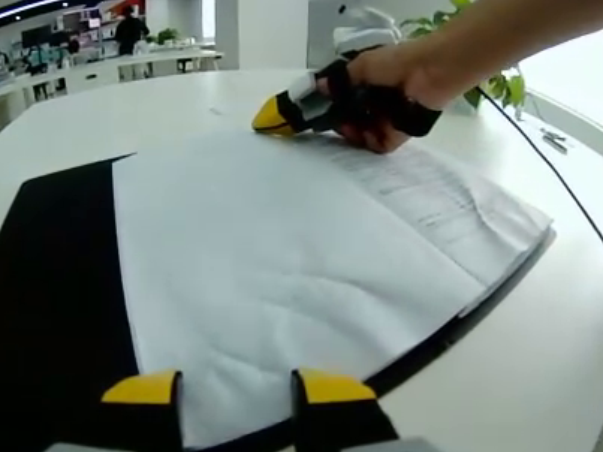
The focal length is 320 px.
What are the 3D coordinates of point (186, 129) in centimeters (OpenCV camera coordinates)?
(-15.0, -13.1, 38.6)

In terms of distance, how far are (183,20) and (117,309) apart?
285.19 inches

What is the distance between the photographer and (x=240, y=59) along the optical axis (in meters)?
2.50

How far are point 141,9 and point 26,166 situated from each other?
6.92m

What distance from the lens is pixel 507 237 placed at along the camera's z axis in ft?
0.71

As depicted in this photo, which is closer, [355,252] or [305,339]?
[305,339]

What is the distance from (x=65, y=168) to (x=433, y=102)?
38.1 cm

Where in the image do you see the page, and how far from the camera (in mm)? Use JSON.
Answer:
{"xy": [265, 259], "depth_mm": 179}

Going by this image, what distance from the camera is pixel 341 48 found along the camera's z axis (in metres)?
0.29

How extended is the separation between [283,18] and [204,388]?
313.0cm

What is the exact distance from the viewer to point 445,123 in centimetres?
58.1

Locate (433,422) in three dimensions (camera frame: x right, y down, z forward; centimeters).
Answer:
(6.3, 8.4, 11.0)

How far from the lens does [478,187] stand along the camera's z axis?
28.5 centimetres

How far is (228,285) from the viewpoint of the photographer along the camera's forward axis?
161mm

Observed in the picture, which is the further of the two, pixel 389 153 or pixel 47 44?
pixel 47 44

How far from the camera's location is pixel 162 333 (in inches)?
5.14

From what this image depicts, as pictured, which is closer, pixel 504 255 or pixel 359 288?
pixel 359 288

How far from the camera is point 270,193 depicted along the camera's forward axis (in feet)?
0.79
